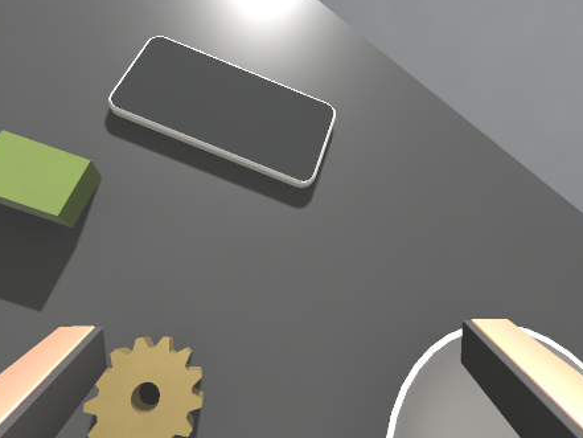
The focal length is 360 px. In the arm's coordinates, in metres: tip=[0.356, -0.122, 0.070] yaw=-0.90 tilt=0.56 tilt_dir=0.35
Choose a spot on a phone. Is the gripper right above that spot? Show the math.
Phone: at (225, 110)
Spot straight below the gripper: (243, 338)
Gap right in the image ≈ -0.016 m
Gap up in the image ≈ 0.140 m
Image right, in the arm's axes = (cos(yaw), sin(yaw)) = (cos(-0.90), sin(-0.90)) = (0.622, -0.783)
Image up, in the arm's axes = (-sin(yaw), cos(yaw)) = (0.783, 0.622)
Move = gap right * image right + gap up * image up = -0.016 * (0.622, -0.783) + 0.140 * (0.783, 0.622) = (0.100, 0.100) m
Goal = tip + move = (0.356, -0.122) + (0.100, 0.100) = (0.456, -0.022) m
Length of the move = sqrt(0.100^2 + 0.100^2) = 0.141 m
Lined up (within 0.02 m)? 0.141 >= 0.02, so no
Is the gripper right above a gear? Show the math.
Gear: at (128, 406)
Spot straight below the gripper: (243, 338)
Gap right in the image ≈ -0.051 m
Gap up in the image ≈ -0.027 m
Image right, in the arm's axes = (cos(yaw), sin(yaw)) = (cos(-0.90), sin(-0.90)) = (0.622, -0.783)
Image up, in the arm's axes = (-sin(yaw), cos(yaw)) = (0.783, 0.622)
Move = gap right * image right + gap up * image up = -0.051 * (0.622, -0.783) + (-0.027) * (0.783, 0.622) = (-0.053, 0.023) m
Goal = tip + move = (0.356, -0.122) + (-0.053, 0.023) = (0.303, -0.099) m
Length of the move = sqrt((-0.053)^2 + 0.023^2) = 0.058 m
Lined up (within 0.02 m)? 0.058 >= 0.02, so no
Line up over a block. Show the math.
Block: at (35, 179)
Spot straight below the gripper: (243, 338)
Gap right in the image ≈ -0.112 m
Gap up in the image ≈ 0.077 m
Image right, in the arm's axes = (cos(yaw), sin(yaw)) = (cos(-0.90), sin(-0.90)) = (0.622, -0.783)
Image up, in the arm's axes = (-sin(yaw), cos(yaw)) = (0.783, 0.622)
Move = gap right * image right + gap up * image up = -0.112 * (0.622, -0.783) + 0.077 * (0.783, 0.622) = (-0.009, 0.136) m
Goal = tip + move = (0.356, -0.122) + (-0.009, 0.136) = (0.347, 0.014) m
Length of the move = sqrt((-0.009)^2 + 0.136^2) = 0.136 m
Lined up before moving (within 0.02 m)? 0.136 >= 0.02, so no
